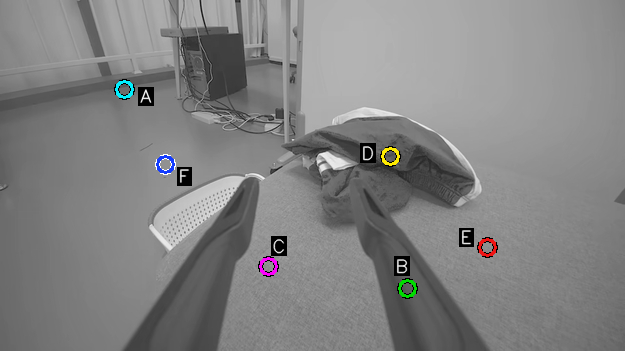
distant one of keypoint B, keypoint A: keypoint A
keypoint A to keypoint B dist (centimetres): 272.8
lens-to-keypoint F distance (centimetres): 105.5
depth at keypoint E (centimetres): 24.8
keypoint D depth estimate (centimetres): 26.6
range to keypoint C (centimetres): 23.9
